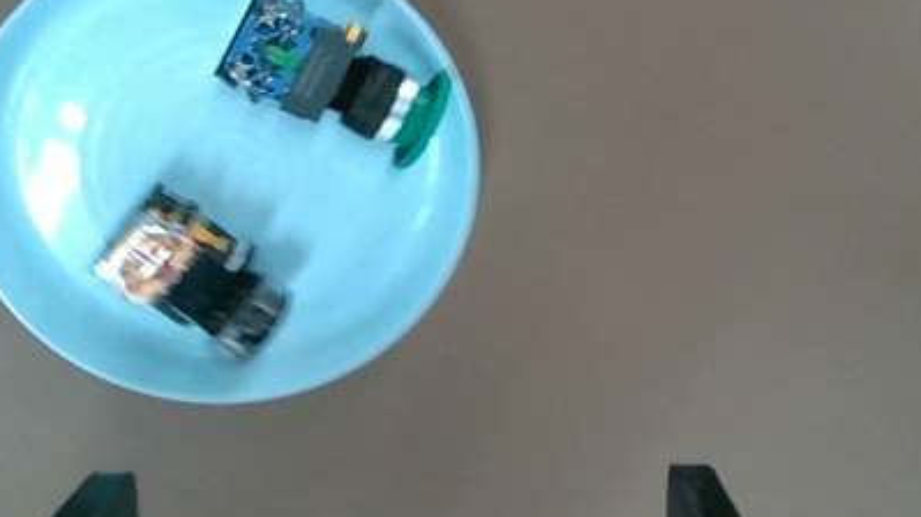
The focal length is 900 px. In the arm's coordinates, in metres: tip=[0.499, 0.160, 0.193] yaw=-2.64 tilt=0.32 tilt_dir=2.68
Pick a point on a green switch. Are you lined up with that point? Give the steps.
Green switch: pixel (324, 75)
Spot straight below the gripper: (342, 140)
Error right in the picture ~ -0.005 m
Error up in the picture ~ 0.034 m
Picture right, in the arm's axes = (cos(yaw), sin(yaw)) = (cos(-2.64), sin(-2.64)) = (-0.877, -0.481)
Picture up, in the arm's axes = (-sin(yaw), cos(yaw)) = (0.481, -0.877)
Move = error right * picture right + error up * picture up = -0.005 * (-0.877, -0.481) + 0.034 * (0.481, -0.877) = (0.021, -0.027) m
Goal = tip + move = (0.499, 0.160) + (0.021, -0.027) = (0.520, 0.133) m
Length of the move = sqrt(0.021**2 + (-0.027)**2) = 0.034 m
Lined up (within 0.02 m)? 0.034 >= 0.02, so no
